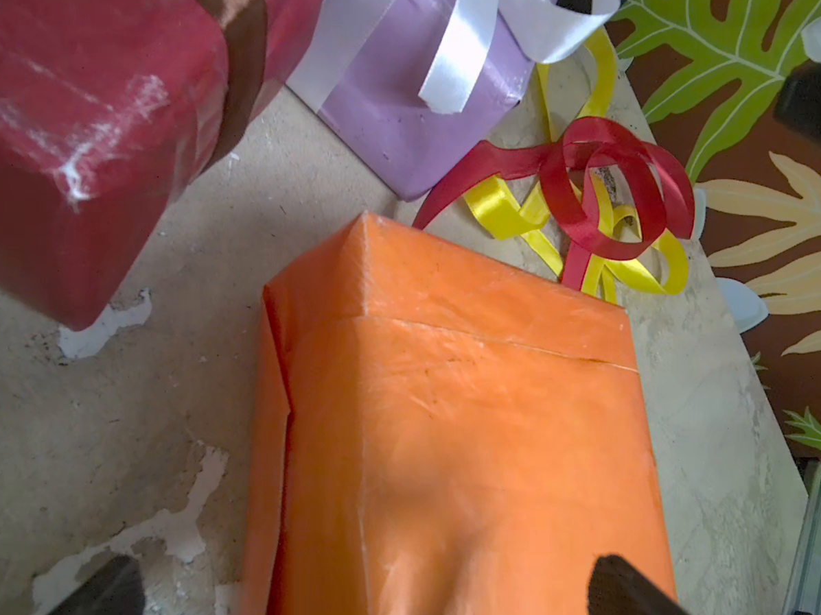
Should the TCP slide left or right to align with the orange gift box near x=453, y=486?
Looks like right.
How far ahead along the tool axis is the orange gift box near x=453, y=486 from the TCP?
21 mm or so.
